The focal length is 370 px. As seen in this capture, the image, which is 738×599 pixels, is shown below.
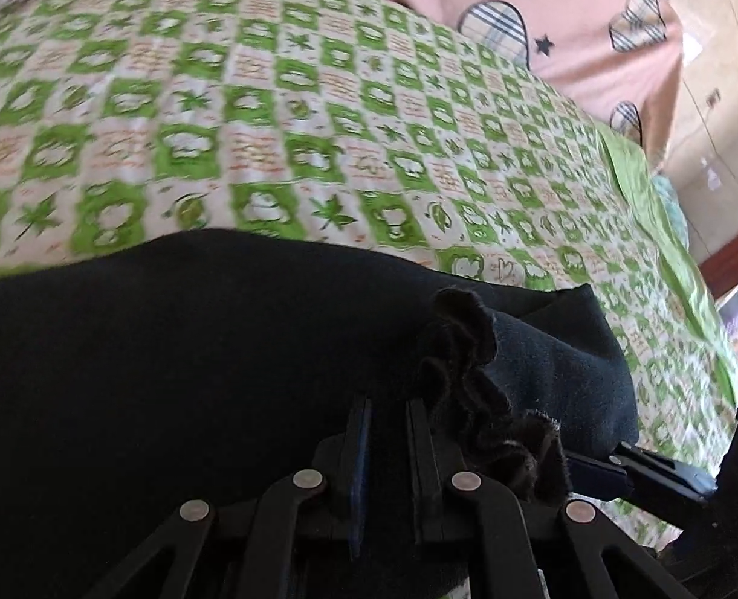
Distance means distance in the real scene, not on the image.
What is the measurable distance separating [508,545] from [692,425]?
40.9 cm

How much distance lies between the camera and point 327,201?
211mm

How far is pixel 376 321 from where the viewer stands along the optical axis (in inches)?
5.34

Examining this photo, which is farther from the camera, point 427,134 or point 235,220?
point 427,134

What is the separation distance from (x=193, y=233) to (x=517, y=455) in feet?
0.464

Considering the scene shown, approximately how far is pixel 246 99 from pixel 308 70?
0.080m

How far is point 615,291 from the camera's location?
0.335 m

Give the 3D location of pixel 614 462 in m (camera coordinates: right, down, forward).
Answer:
(0.121, 0.080, 0.142)

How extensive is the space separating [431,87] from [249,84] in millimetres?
213

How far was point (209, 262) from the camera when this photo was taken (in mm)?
120

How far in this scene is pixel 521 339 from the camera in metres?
0.146

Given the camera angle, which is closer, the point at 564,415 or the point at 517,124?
the point at 564,415

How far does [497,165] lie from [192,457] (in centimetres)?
38.2

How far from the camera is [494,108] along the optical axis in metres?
0.411

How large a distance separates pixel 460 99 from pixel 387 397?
1.240ft

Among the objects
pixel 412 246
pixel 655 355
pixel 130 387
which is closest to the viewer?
pixel 130 387

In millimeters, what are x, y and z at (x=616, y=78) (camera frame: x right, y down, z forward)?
(523, -488, 566)

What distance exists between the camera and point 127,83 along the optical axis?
172 millimetres

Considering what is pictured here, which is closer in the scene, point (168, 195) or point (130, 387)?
point (130, 387)

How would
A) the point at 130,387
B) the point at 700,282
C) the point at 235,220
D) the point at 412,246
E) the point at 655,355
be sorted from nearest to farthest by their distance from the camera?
the point at 130,387
the point at 235,220
the point at 412,246
the point at 655,355
the point at 700,282

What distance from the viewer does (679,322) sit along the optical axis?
1.315 ft

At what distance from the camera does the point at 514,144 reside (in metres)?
0.398

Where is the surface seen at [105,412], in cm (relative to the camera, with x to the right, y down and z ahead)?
(-7.8, 3.2, 8.5)
